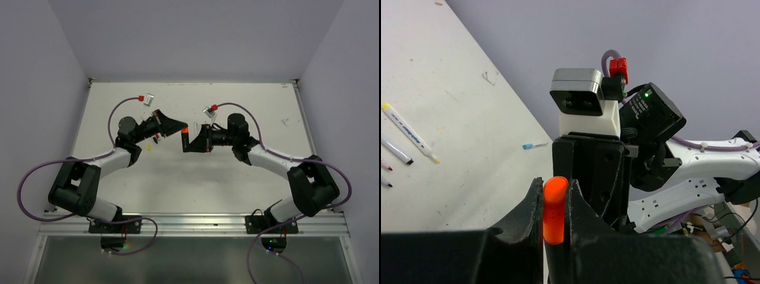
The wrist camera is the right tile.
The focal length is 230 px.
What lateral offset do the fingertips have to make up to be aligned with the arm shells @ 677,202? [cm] Looks like 22.5 centimeters right.
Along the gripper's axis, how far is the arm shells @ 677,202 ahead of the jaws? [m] I'd say 0.147 meters.
